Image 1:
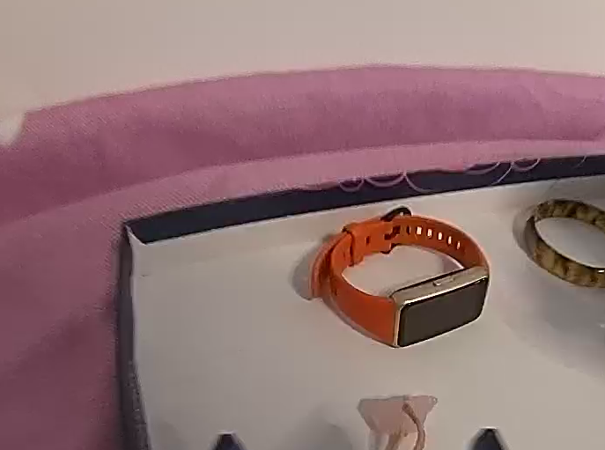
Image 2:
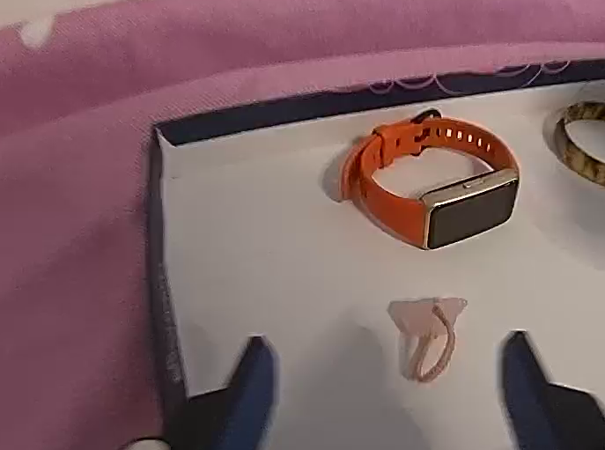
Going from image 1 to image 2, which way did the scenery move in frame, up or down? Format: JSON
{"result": "up"}

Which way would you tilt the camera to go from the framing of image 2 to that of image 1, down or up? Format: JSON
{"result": "up"}

